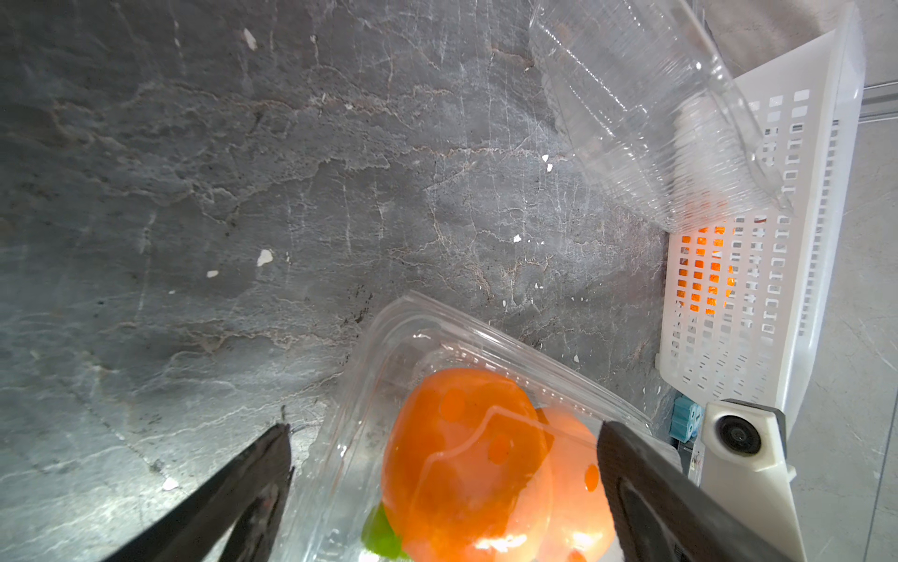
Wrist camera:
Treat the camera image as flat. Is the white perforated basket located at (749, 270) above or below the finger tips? In the camera image, the white perforated basket located at (749, 270) is above the finger tips.
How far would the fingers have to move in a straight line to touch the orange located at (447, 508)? The fingertips are 2.9 cm from the orange located at (447, 508).
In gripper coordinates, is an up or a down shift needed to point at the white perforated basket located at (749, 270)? In the gripper frame, the vertical direction toward the white perforated basket located at (749, 270) is down.
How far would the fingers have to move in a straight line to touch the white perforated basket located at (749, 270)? The fingertips are 31.0 cm from the white perforated basket located at (749, 270).
